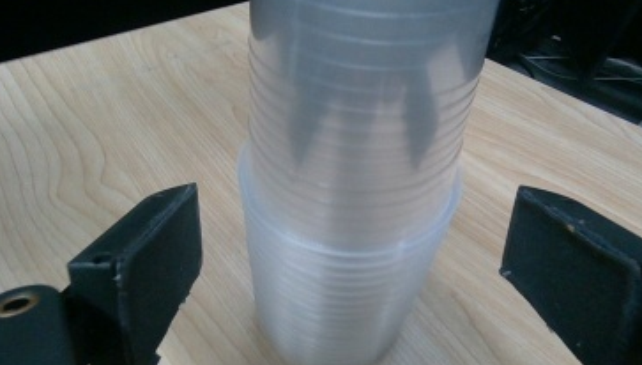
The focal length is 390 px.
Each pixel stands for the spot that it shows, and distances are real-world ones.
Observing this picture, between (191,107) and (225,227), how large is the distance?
4.98 inches

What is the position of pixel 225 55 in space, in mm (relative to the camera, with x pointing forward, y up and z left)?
(362, 119, 90)

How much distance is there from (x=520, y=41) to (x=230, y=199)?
5.602ft

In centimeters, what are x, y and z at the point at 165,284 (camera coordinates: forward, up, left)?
(7.8, -2.1, 3.2)

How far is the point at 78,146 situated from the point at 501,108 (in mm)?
324

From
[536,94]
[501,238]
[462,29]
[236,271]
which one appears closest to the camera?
[462,29]

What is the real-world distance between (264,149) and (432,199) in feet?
0.150

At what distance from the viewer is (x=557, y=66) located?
1600 millimetres

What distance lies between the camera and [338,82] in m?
0.077

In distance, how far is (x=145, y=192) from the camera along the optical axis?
23.3 centimetres

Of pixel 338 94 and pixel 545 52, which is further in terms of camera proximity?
pixel 545 52

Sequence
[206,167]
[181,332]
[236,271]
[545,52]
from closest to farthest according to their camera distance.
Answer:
[181,332] < [236,271] < [206,167] < [545,52]

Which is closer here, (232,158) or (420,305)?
(420,305)

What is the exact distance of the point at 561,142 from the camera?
294mm

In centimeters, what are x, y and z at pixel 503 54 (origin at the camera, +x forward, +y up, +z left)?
(155.2, 51.3, -72.7)

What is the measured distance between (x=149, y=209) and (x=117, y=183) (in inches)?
7.09

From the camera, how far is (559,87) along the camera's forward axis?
148.3 centimetres

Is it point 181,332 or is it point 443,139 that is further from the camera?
point 181,332

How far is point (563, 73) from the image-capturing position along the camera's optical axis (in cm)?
157.0

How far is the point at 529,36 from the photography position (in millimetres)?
1605

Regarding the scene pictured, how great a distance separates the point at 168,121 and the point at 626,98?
1762 millimetres

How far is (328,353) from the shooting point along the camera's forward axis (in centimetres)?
14.7

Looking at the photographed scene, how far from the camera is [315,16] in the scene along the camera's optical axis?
72 millimetres
